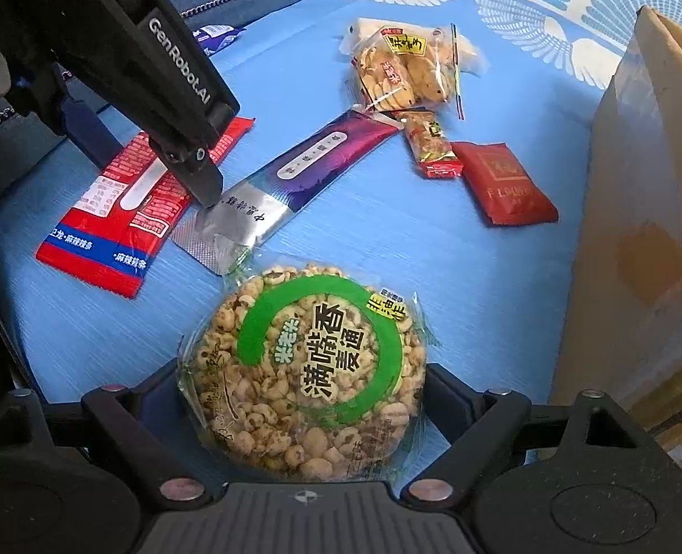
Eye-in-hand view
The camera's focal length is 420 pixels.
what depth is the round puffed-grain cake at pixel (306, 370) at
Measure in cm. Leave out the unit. 10.8
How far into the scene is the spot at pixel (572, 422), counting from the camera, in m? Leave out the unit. 0.076
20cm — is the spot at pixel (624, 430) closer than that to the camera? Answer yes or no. yes
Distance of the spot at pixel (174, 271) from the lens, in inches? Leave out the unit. 7.2
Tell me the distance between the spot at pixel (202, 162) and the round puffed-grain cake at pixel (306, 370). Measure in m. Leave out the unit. 0.104
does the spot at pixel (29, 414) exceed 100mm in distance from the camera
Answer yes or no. no
